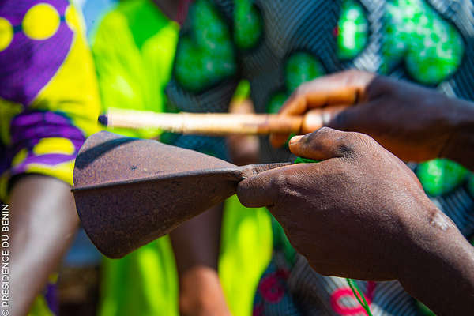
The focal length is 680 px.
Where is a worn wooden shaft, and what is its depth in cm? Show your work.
Pixel: (213, 122)
Endpoints: (107, 119), (322, 124)
Apparent span = sqrt((322 - 107)**2 + (124 - 119)**2) = 215 px
Actual span ~ 16.0 cm
Depth = focal length * actual span / apparent span = 680 * 16.0 / 215 = 50.6 cm
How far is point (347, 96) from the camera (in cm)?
55.0
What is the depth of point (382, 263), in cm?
41.0
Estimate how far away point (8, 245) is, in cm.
55.3
